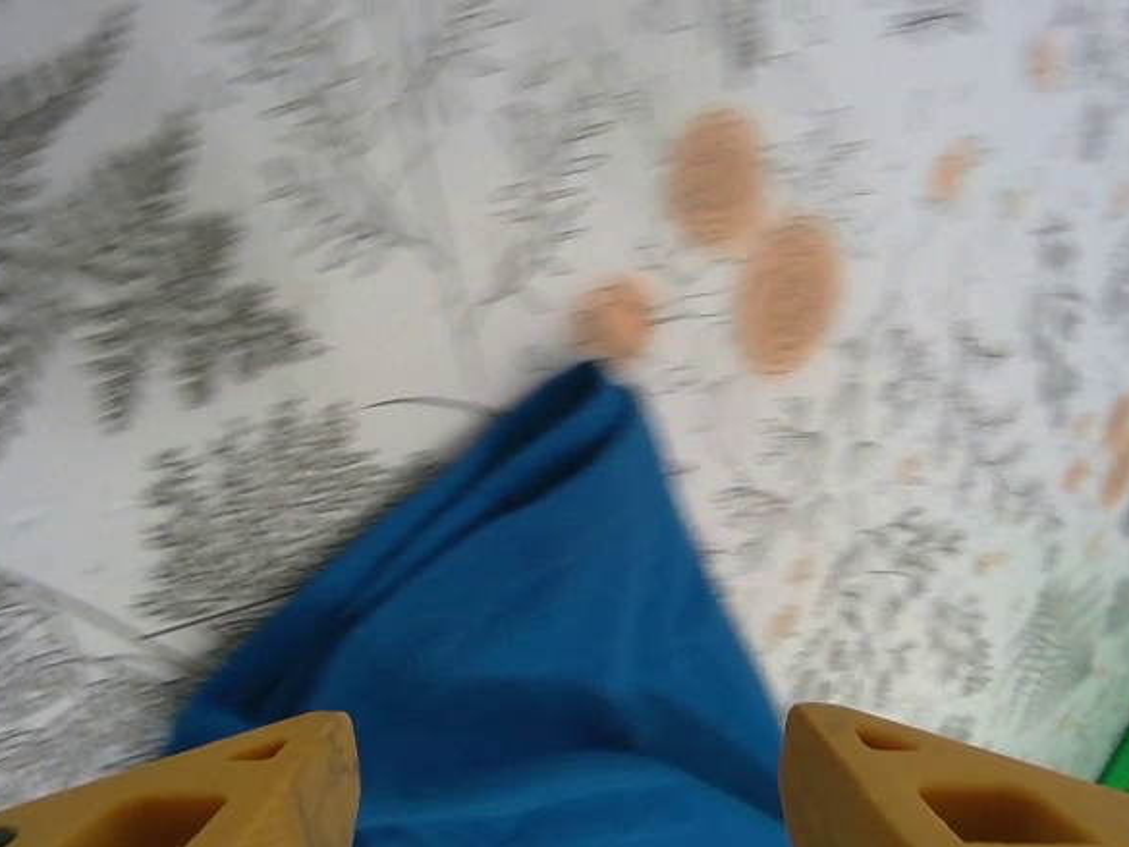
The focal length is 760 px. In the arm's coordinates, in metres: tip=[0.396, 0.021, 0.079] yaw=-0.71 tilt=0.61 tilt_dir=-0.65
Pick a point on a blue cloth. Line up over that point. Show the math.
Blue cloth: pixel (533, 660)
Spot straight below the gripper: (365, 537)
Offset right in the image ≈ 0.033 m
Offset up in the image ≈ -0.040 m
Image right, in the arm's axes = (cos(yaw), sin(yaw)) = (cos(-0.71), sin(-0.71)) = (0.758, -0.652)
Image up, in the arm's axes = (-sin(yaw), cos(yaw)) = (0.652, 0.758)
Move = offset right × image right + offset up × image up = 0.033 × (0.758, -0.652) + (-0.040) × (0.652, 0.758) = (-0.001, -0.052) m
New position = tip + move = (0.396, 0.021) + (-0.001, -0.052) = (0.395, -0.031) m
Distance to move = √((-0.001)² + (-0.052)²) = 0.052 m
Already lined up (within 0.02 m)? 0.052 ≥ 0.02, so no
